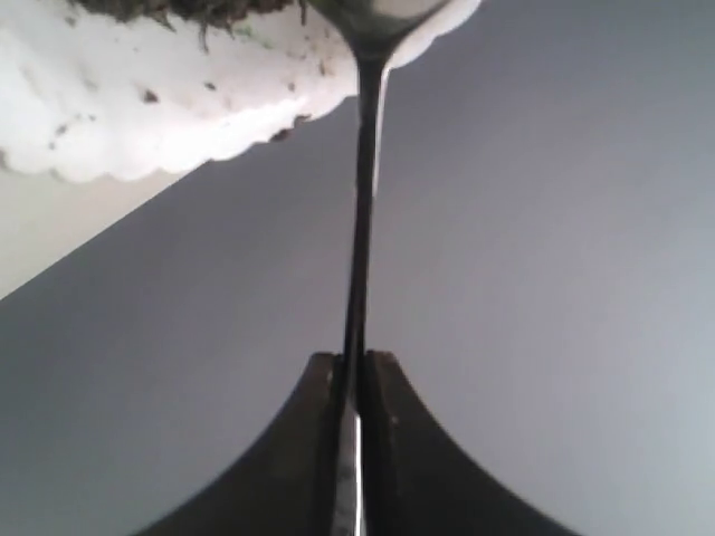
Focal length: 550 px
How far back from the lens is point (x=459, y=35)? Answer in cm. about 68.0 centimetres
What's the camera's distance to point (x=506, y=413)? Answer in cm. about 69.4 centimetres
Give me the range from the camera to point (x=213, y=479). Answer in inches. about 29.9 inches
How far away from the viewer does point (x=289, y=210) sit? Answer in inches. about 28.4 inches
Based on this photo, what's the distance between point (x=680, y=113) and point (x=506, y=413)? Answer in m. about 0.420 metres
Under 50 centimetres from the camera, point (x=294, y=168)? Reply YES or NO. NO
